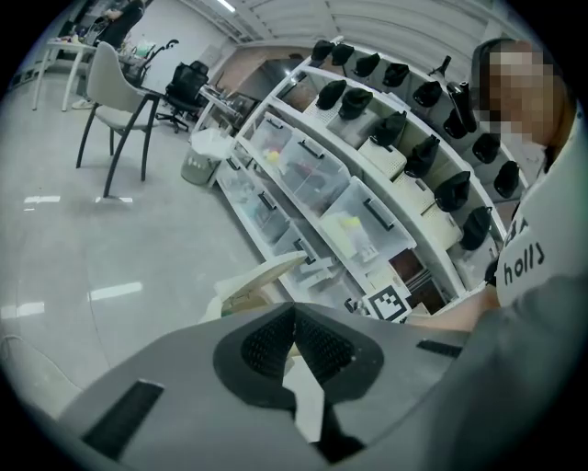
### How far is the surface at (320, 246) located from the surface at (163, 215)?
About 1049 millimeters.

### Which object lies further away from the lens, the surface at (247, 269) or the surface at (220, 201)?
The surface at (220, 201).

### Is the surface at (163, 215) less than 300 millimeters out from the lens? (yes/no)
No.

